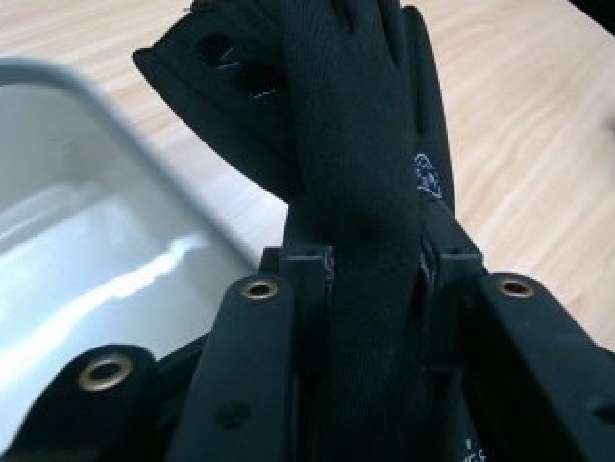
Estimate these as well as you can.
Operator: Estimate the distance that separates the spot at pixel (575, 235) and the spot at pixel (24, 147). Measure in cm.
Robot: 39.0 centimeters
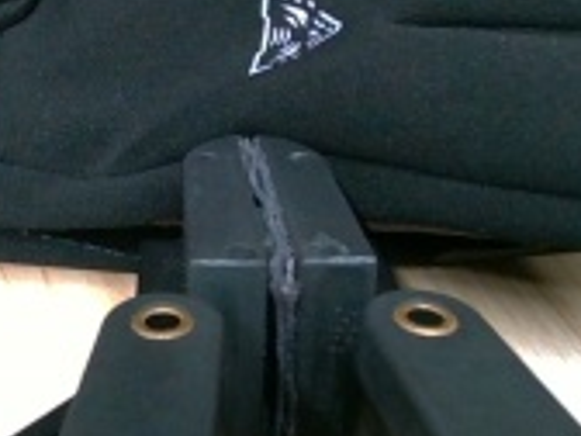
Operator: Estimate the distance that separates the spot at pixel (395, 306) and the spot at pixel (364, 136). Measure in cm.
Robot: 2.8 centimeters
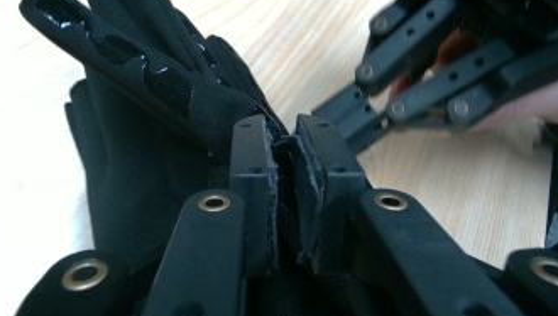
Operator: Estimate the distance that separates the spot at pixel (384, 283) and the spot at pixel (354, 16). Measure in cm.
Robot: 26.2 centimeters
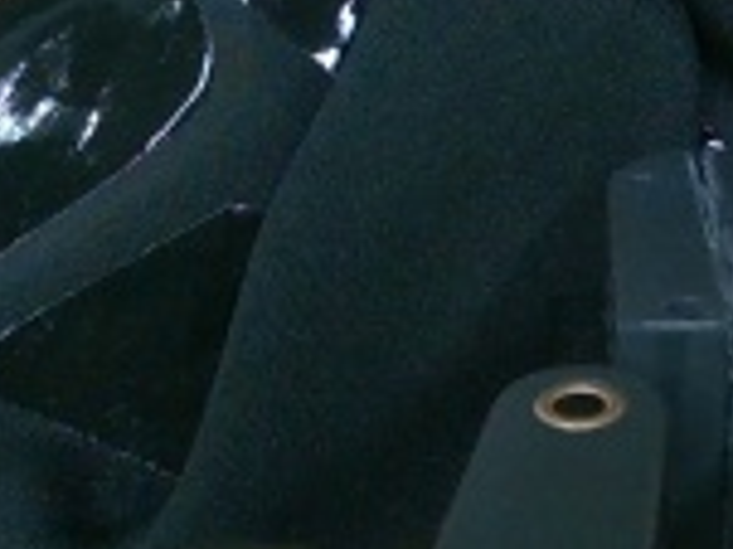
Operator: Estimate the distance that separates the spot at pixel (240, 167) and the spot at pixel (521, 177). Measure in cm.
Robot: 3.0 centimeters
